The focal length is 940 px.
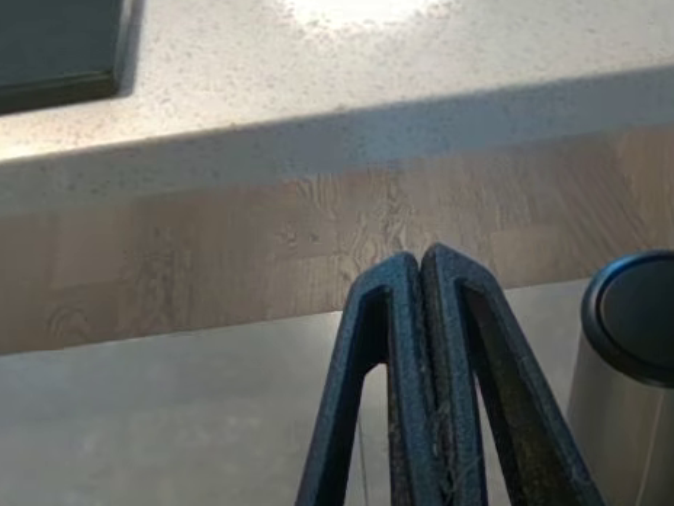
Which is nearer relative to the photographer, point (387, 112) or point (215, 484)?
point (387, 112)

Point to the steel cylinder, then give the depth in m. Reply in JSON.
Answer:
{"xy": [670, 388], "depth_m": 0.969}

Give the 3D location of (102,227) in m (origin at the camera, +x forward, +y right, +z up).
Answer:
(1.688, -0.428, 0.040)

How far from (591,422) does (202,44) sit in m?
0.741

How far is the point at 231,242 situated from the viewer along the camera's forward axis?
5.311ft

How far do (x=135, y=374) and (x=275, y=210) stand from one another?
1.328 ft

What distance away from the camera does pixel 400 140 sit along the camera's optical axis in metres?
0.495

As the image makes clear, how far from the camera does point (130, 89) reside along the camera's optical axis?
519 mm

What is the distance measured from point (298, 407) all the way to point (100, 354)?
35.2 cm

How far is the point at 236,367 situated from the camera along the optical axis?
4.669 feet

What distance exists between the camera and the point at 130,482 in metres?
1.300

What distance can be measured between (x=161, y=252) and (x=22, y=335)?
272 mm

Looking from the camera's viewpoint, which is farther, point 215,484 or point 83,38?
point 215,484

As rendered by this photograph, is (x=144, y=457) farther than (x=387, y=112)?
Yes

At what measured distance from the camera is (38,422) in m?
1.395

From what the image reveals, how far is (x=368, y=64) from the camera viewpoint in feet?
1.654

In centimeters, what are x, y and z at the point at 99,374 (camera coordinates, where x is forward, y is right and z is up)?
(144.5, -37.6, -19.5)

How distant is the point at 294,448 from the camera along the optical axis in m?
1.305
